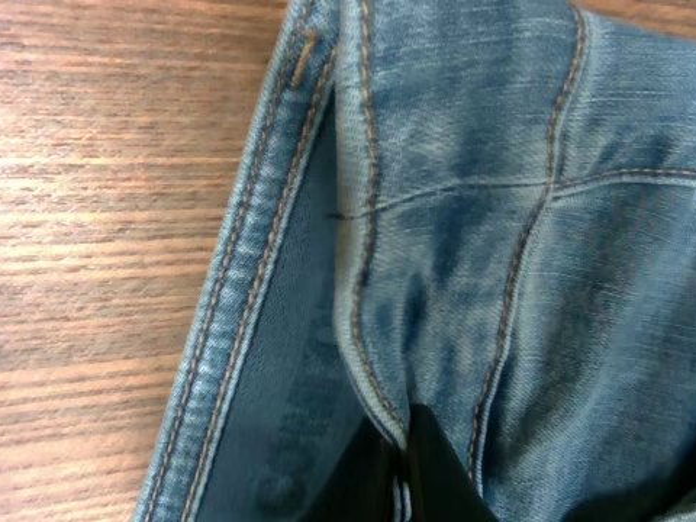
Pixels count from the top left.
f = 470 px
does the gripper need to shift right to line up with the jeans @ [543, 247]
yep
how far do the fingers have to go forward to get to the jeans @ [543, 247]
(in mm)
Still 23 millimetres.
